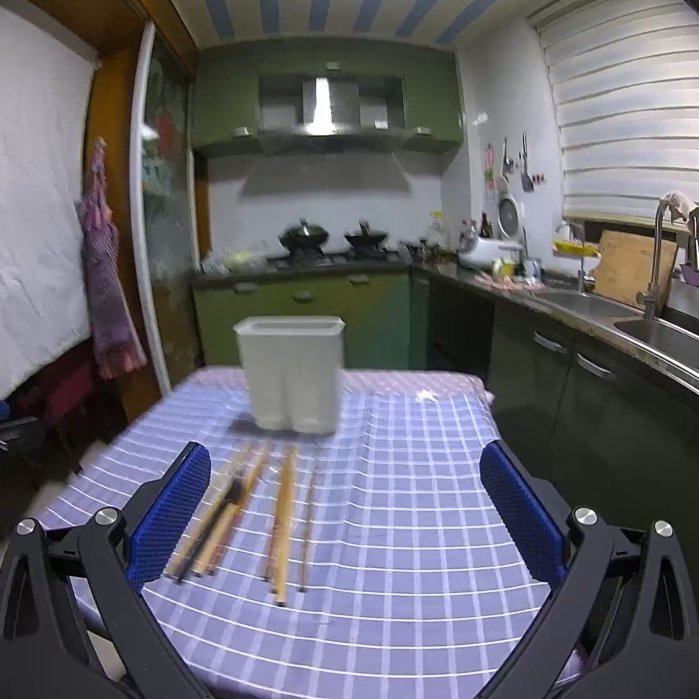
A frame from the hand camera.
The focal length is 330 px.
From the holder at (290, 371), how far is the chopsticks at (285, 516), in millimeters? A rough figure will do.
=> About 196 millimeters.
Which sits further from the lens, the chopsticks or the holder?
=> The holder sits farther back.
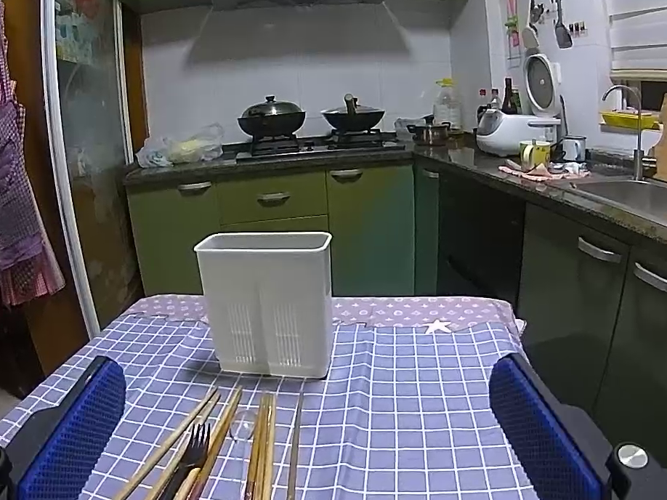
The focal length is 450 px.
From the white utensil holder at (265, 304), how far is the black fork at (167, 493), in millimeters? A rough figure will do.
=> About 223 millimeters.
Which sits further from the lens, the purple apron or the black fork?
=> The purple apron sits farther back.
